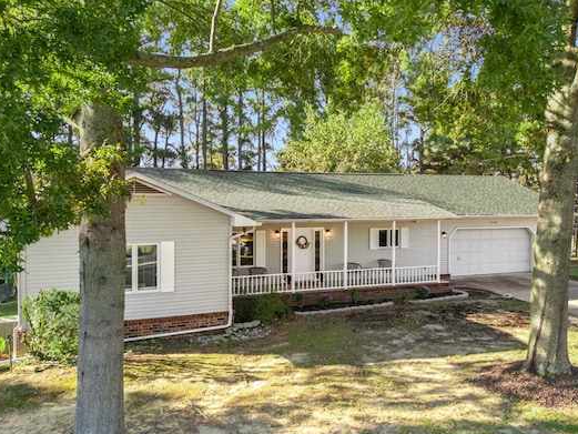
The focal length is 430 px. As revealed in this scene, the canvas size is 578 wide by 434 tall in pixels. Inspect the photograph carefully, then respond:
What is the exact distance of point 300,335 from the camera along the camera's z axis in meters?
10.7

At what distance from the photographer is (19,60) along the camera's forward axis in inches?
145

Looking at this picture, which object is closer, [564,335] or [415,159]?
[564,335]

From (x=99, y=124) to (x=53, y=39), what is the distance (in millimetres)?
1186

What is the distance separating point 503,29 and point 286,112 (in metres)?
4.76

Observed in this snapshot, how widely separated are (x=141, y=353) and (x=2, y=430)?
3.34 meters

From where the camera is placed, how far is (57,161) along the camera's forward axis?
3.91 meters

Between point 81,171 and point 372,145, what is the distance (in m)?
25.0

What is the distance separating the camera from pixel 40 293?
9310mm

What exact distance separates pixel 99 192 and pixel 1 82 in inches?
48.6

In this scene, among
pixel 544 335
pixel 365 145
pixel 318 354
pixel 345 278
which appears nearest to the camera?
pixel 544 335

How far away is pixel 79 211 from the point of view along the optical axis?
453cm

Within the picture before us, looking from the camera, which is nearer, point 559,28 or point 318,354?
point 559,28

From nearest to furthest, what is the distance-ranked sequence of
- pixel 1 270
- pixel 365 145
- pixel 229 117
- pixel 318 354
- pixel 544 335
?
pixel 1 270 < pixel 544 335 < pixel 318 354 < pixel 365 145 < pixel 229 117

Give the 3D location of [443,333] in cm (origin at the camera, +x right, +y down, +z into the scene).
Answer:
(381, 287, 1051)

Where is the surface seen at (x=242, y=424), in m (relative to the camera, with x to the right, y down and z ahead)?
(-0.67, 3.01, 6.31)

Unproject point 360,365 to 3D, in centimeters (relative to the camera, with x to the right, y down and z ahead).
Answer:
(141, 294, 851)

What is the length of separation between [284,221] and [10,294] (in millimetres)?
15921

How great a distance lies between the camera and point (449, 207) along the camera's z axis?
17752mm

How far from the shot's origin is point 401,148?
122 feet

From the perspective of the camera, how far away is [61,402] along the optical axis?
732 centimetres

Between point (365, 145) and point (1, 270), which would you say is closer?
point (1, 270)

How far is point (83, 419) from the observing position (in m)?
4.97
